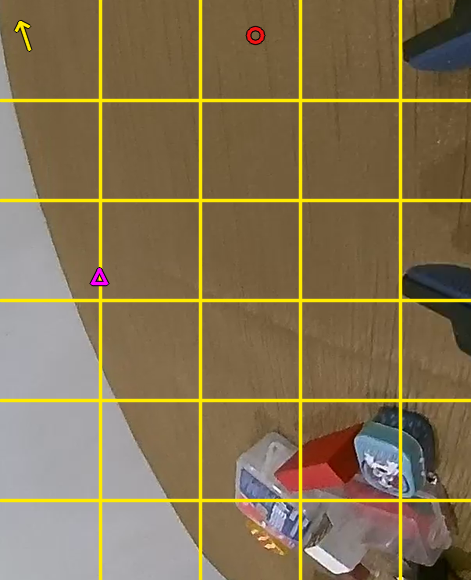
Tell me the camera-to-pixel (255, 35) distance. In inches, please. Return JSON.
{"answer_in": 6.1}
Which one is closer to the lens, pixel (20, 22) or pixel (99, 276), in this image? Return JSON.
{"answer": "pixel (20, 22)"}
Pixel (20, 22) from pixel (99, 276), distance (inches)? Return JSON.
{"answer_in": 8.3}
